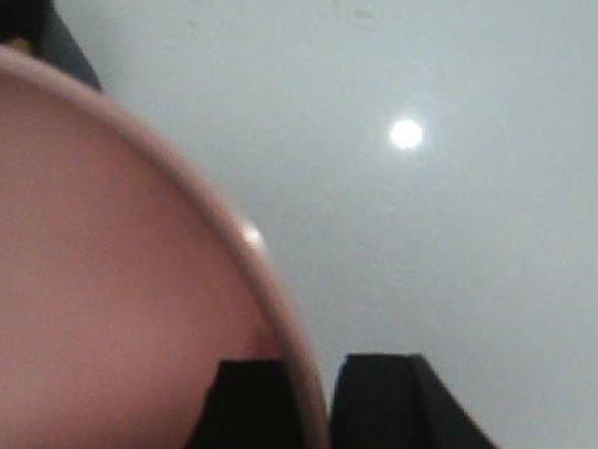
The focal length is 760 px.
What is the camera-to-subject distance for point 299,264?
1.071 feet

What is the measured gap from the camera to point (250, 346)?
5.35 inches

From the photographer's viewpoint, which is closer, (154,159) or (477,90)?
(154,159)

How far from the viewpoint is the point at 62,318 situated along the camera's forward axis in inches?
6.10

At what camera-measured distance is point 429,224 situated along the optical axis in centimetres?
32.8

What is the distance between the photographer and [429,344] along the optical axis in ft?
0.994

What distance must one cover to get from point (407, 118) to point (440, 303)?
3.79 inches

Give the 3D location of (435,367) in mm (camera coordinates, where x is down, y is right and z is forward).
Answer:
(56, 54, 299)

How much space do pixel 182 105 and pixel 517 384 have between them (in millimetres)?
207

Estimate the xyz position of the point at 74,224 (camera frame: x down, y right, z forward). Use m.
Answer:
(0.000, -0.042, 0.144)

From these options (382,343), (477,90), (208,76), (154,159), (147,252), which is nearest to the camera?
(154,159)

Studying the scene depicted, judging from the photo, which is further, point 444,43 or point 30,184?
point 444,43

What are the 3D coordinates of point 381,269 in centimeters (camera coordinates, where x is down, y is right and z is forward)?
(1.9, 3.5, 32.0)

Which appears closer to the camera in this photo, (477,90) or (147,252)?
(147,252)

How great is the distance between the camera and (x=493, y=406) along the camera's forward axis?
29.5 cm

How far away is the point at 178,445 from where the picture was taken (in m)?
0.147

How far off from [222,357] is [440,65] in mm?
267

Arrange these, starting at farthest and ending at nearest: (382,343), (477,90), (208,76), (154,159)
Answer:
(208,76)
(477,90)
(382,343)
(154,159)

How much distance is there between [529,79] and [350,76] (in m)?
0.086

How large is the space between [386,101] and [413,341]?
12.4 centimetres

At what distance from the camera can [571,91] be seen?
355mm

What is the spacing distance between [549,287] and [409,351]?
65mm

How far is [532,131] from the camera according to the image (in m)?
0.348
